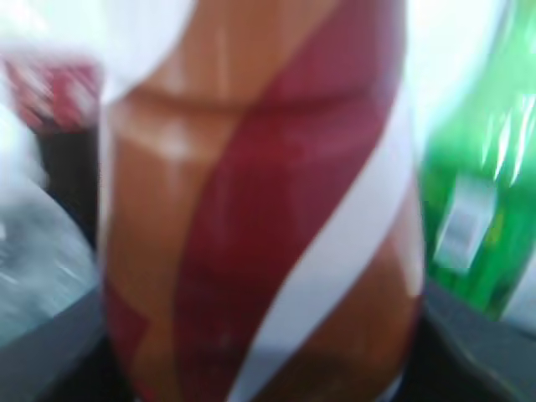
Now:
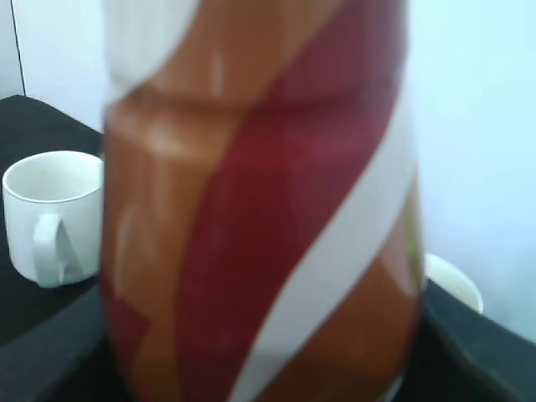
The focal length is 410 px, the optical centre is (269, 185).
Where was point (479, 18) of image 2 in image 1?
out of view
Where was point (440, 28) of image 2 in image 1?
out of view
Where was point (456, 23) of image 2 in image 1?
out of view
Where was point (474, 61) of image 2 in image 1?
out of view
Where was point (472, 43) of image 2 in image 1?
out of view
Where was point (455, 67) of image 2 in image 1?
out of view
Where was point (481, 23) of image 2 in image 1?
out of view
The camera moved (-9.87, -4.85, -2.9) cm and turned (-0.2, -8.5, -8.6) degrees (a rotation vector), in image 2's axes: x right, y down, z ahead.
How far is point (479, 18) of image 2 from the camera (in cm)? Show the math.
In image 1: out of view, so can't triangulate
Estimated depth ≈ 31.0 cm
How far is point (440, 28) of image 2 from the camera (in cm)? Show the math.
In image 1: out of view, so can't triangulate
Estimated depth ≈ 32.6 cm
